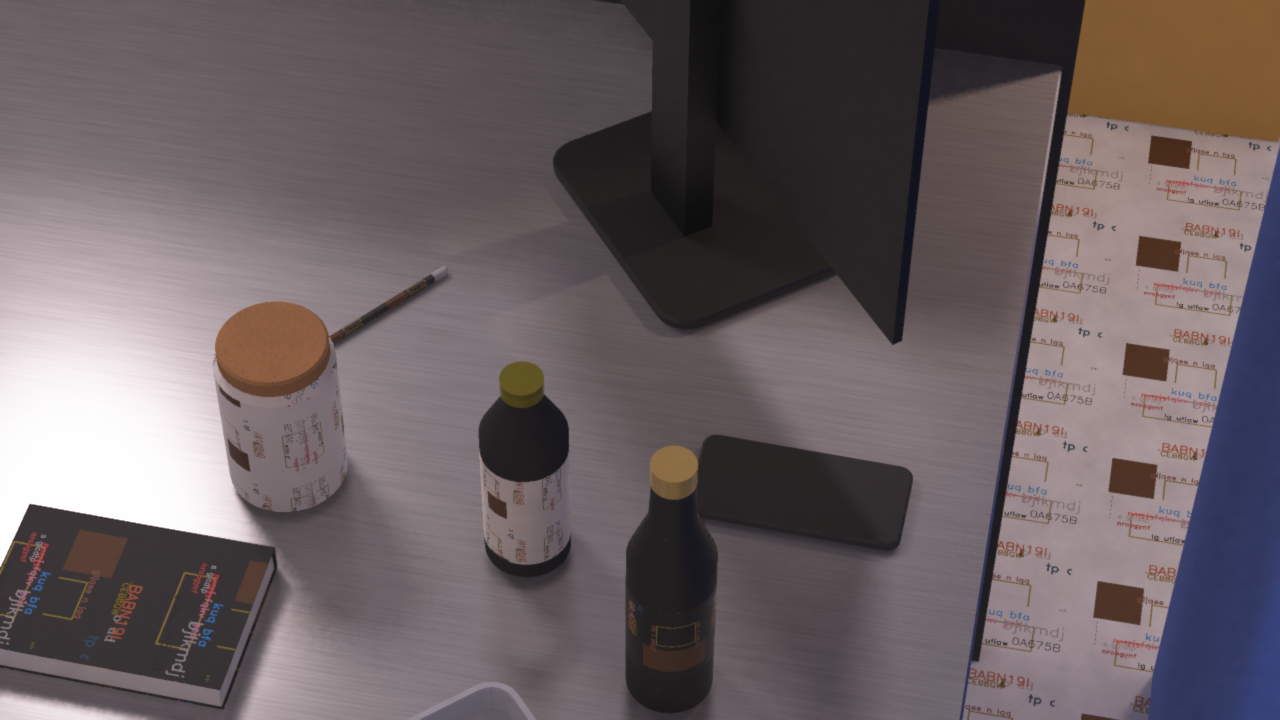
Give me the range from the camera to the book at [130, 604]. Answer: 6.5 feet.
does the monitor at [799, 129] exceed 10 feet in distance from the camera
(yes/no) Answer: No.
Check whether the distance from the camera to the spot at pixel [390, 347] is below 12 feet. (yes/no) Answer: Yes.
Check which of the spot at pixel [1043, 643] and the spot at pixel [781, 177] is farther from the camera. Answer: The spot at pixel [1043, 643].
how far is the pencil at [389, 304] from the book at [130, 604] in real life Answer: 1.1 feet.
